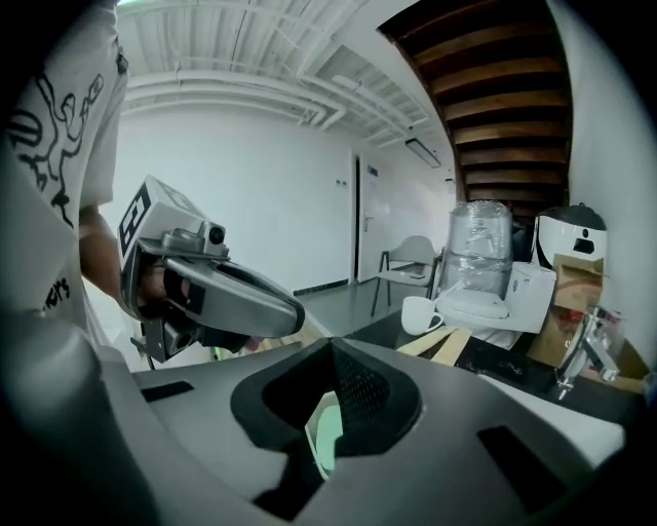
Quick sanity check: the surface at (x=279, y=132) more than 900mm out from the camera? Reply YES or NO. YES
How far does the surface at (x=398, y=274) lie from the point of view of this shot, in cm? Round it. 129cm
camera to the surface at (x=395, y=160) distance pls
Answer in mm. 2526mm
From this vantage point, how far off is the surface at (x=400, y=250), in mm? 1515mm
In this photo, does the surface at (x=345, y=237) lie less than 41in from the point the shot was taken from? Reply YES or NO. NO
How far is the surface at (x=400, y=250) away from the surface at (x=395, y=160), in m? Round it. 2.14m
